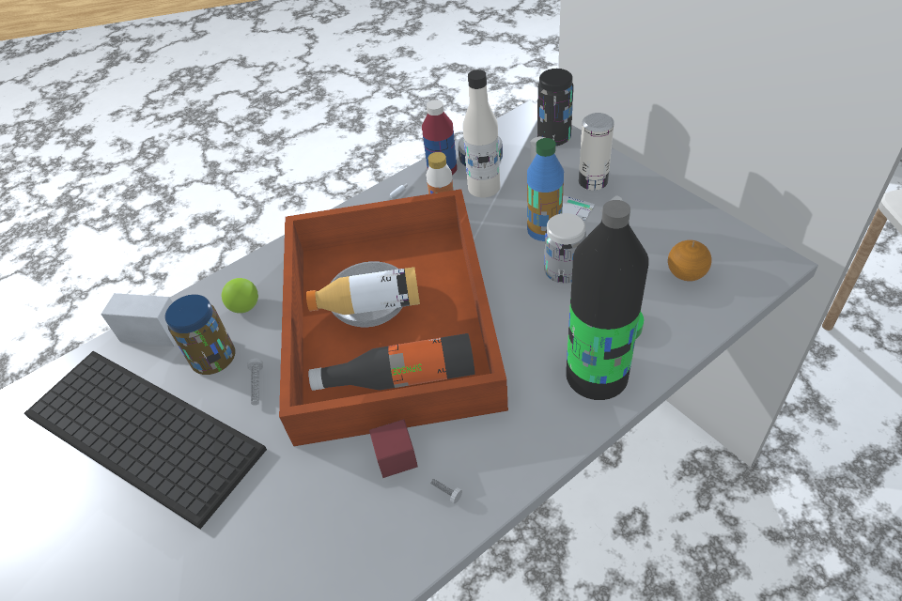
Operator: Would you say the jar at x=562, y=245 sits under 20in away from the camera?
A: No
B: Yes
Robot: A: No
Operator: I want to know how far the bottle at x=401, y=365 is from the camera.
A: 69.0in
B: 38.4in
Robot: B: 38.4in
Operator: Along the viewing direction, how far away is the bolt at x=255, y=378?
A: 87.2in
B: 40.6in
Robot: B: 40.6in
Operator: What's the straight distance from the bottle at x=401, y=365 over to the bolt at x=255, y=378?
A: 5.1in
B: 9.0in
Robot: B: 9.0in
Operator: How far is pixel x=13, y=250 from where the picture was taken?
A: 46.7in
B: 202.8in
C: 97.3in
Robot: C: 97.3in
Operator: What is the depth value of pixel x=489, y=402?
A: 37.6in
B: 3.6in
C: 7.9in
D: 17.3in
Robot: A: 37.6in
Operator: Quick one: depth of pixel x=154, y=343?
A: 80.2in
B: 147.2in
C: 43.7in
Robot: C: 43.7in
